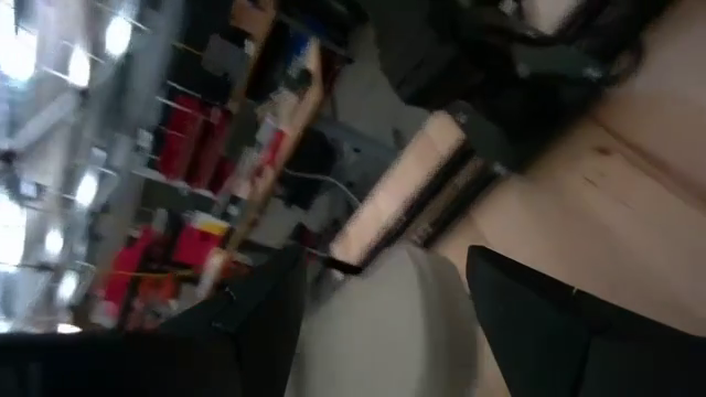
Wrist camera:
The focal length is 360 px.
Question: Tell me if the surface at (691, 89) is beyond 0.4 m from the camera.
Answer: no

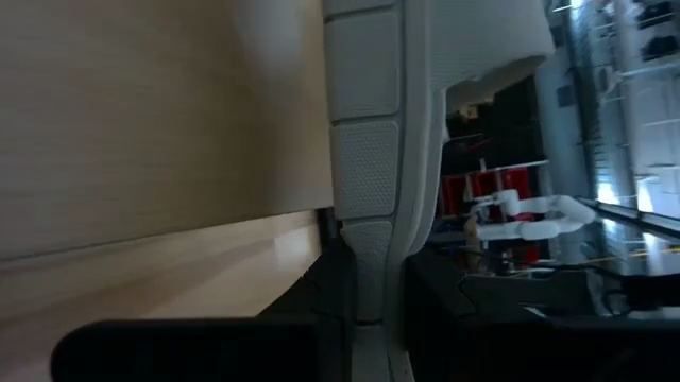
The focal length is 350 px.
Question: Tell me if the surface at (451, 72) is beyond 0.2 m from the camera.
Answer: no

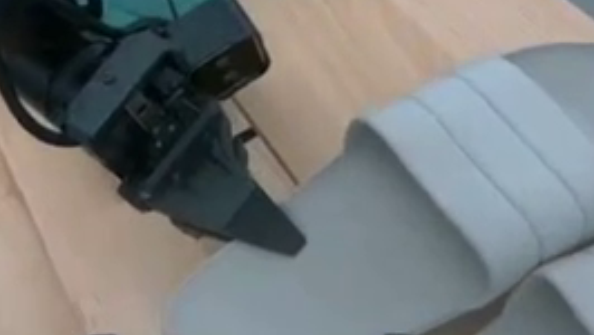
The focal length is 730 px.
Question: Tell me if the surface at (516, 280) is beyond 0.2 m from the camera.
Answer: yes

